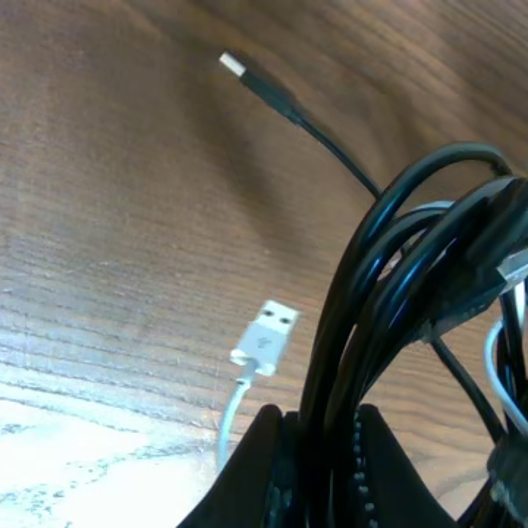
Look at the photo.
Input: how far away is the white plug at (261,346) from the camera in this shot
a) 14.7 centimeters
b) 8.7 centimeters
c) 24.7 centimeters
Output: c
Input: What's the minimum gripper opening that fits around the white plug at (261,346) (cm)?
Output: 2.2 centimeters
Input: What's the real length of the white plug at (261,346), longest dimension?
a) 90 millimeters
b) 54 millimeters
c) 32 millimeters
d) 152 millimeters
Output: c
